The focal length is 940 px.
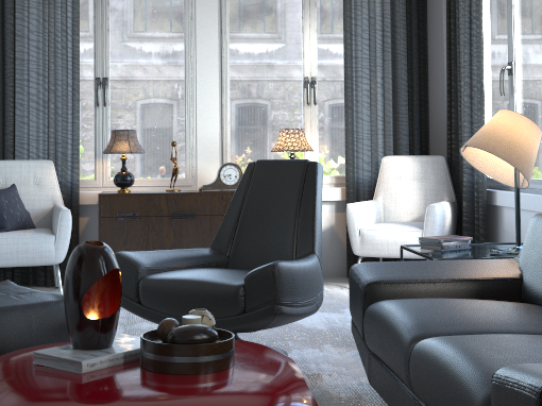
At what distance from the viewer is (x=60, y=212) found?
5.58 metres

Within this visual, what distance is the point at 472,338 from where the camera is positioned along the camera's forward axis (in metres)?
2.47

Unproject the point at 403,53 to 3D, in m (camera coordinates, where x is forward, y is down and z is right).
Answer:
(6.38, -1.02, 0.90)

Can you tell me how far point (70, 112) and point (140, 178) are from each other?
2.12 ft

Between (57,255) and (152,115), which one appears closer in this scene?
(57,255)

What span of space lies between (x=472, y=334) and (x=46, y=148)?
4.07 metres

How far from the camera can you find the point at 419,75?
644 centimetres

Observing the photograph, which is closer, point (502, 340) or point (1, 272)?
point (502, 340)

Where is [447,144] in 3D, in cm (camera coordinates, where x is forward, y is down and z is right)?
(626, -39, 118)

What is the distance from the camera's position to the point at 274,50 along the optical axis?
643 centimetres

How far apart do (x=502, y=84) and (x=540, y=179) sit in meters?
0.81

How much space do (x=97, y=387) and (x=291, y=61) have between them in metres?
4.45

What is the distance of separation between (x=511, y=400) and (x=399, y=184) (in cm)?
442

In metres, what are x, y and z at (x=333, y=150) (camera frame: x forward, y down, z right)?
(6.51, -0.37, 0.43)

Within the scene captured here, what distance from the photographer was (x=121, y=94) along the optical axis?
6.34 metres

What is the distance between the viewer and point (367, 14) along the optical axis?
6.35 meters

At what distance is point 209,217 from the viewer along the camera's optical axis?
593 cm

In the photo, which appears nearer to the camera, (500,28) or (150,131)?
(500,28)

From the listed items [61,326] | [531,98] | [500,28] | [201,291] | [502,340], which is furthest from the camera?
[500,28]

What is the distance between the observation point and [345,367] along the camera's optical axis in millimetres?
3771

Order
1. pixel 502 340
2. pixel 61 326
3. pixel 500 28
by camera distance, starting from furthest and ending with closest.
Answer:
pixel 500 28, pixel 61 326, pixel 502 340

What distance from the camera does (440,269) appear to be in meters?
3.46

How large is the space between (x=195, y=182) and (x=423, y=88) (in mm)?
1689
